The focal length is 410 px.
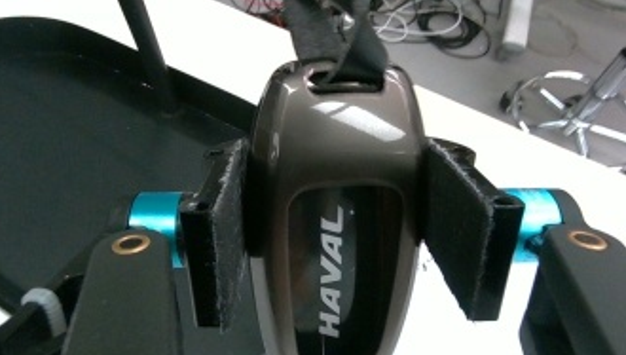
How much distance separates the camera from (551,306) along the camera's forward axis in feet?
0.25

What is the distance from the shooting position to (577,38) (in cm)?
134.6

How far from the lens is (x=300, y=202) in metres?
0.10

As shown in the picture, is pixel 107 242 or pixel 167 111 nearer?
pixel 107 242

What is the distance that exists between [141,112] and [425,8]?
1.34 meters

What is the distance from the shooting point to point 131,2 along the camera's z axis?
199 millimetres

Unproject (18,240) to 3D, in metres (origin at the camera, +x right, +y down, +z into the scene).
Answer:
(-0.157, 0.033, 0.211)

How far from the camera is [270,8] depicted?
1.49m

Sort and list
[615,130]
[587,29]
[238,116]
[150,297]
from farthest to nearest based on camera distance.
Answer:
[587,29]
[615,130]
[238,116]
[150,297]

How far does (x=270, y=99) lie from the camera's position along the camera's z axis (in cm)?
10.0

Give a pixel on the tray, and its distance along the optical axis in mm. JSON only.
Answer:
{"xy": [14, 130], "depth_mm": 255}

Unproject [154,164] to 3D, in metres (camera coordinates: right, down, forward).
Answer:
(-0.095, -0.008, 0.244)

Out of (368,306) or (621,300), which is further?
(368,306)

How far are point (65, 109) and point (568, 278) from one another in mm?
292

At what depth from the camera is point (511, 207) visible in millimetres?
78

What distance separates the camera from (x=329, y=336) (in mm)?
117

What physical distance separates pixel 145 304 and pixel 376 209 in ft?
0.20

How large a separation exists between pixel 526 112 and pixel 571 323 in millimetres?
1202
